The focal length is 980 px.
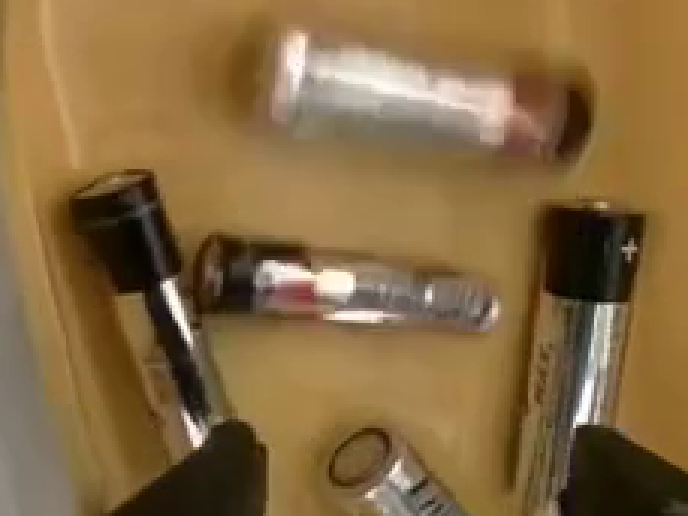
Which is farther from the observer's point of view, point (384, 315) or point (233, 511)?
point (384, 315)

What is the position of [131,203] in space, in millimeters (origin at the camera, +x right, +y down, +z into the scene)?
(-26, -7, 118)

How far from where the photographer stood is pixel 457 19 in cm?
14.3

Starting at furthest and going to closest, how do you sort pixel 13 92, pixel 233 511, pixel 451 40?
pixel 451 40 → pixel 13 92 → pixel 233 511

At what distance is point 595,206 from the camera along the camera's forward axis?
15.2cm

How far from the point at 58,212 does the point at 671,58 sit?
88 millimetres

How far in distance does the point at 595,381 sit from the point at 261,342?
2.05 inches

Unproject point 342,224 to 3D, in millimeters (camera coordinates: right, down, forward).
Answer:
(0, -5, 141)

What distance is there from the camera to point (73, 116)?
0.393 ft

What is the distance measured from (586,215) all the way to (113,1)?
2.94 inches

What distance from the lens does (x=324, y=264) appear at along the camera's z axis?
137mm

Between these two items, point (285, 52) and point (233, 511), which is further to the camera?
point (285, 52)

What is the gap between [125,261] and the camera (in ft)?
0.39

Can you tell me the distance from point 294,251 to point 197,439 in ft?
0.09

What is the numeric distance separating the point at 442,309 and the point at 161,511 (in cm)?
7.3

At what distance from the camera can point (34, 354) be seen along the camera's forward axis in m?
0.12

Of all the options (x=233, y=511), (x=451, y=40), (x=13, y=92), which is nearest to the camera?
(x=233, y=511)

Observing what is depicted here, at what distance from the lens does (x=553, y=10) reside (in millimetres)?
147

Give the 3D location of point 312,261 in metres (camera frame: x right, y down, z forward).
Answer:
(-0.005, 0.001, 0.136)

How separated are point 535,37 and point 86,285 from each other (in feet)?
0.24

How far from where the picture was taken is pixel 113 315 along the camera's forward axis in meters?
0.12

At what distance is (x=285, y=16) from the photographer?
132mm
